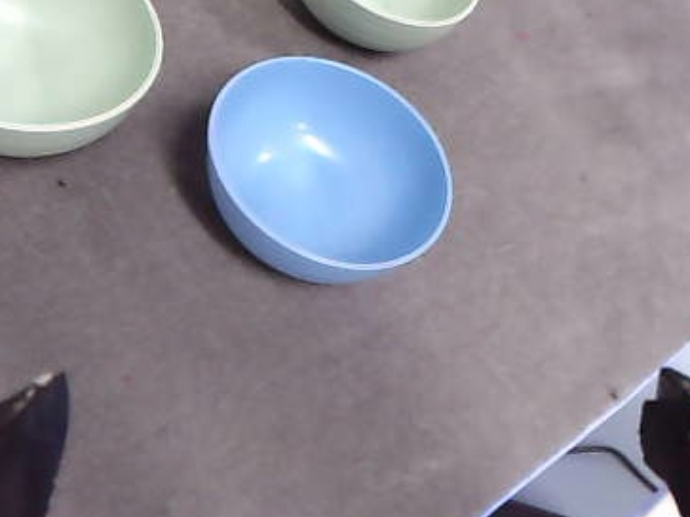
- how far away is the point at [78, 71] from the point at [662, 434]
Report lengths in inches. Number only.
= 17
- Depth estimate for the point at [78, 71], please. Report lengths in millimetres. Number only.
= 473
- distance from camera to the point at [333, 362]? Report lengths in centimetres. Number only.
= 46
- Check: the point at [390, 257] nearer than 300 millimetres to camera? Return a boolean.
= false
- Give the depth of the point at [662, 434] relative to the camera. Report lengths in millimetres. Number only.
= 111
